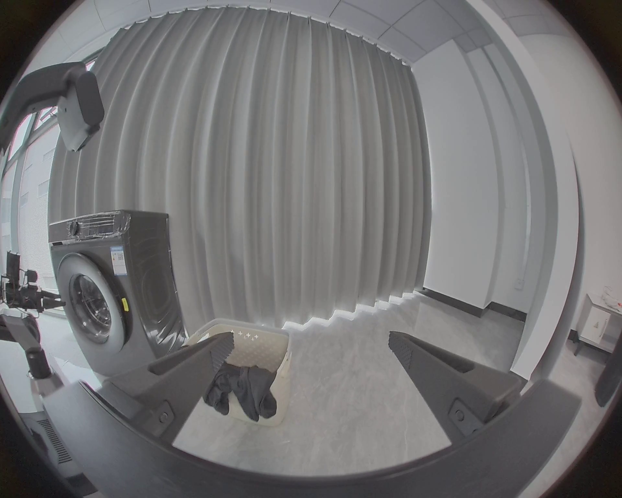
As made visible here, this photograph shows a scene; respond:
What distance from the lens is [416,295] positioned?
67.34 inches

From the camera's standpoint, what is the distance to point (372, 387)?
654 millimetres

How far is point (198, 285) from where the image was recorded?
0.952m

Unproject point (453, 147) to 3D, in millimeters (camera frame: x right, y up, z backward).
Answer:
(1435, 1023, -1214)

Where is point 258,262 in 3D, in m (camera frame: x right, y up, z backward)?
(-0.339, -0.085, -1.053)

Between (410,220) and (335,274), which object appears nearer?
(335,274)

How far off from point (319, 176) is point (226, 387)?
119.5cm

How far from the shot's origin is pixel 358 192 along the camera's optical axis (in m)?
1.200

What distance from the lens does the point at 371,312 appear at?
1420 millimetres

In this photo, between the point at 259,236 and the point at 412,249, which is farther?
the point at 412,249

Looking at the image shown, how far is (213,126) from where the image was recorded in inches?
30.32

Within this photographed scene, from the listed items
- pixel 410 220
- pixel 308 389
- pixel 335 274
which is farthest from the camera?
pixel 410 220

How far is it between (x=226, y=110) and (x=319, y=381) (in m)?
1.635

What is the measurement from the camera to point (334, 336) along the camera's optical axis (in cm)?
109.9

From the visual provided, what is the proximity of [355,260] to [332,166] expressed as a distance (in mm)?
715

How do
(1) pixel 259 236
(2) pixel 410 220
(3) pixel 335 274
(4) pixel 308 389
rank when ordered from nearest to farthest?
1. (4) pixel 308 389
2. (1) pixel 259 236
3. (3) pixel 335 274
4. (2) pixel 410 220

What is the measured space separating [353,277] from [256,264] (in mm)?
747

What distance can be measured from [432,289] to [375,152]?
61.00 inches

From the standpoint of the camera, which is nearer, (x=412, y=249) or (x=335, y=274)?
(x=335, y=274)

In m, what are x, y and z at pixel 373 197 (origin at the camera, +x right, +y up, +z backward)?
(0.504, 0.414, -1.272)

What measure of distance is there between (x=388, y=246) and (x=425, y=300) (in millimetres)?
805

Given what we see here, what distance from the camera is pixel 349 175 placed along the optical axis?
3.918 ft

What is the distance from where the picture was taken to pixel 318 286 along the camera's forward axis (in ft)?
4.060
